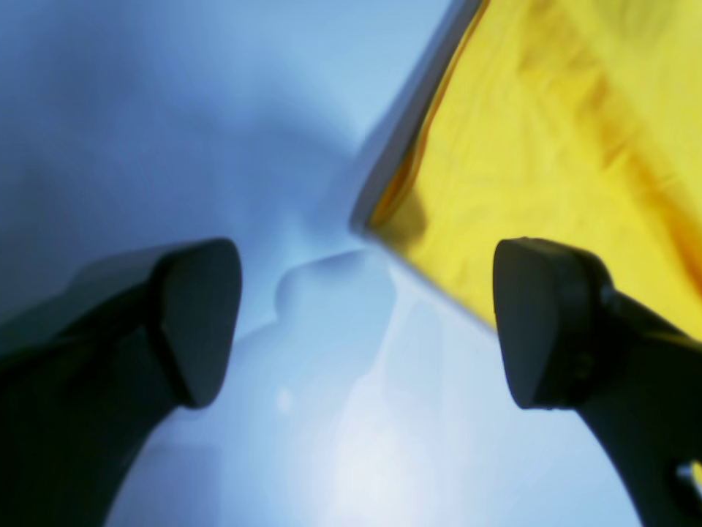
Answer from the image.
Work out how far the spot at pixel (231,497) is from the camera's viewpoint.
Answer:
130 millimetres
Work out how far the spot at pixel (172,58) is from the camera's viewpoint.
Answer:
134 millimetres
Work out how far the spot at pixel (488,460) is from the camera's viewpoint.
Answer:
175 millimetres
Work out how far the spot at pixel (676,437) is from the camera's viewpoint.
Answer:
55 millimetres
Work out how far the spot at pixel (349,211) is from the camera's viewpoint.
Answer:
157 millimetres
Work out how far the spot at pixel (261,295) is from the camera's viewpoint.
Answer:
141 millimetres
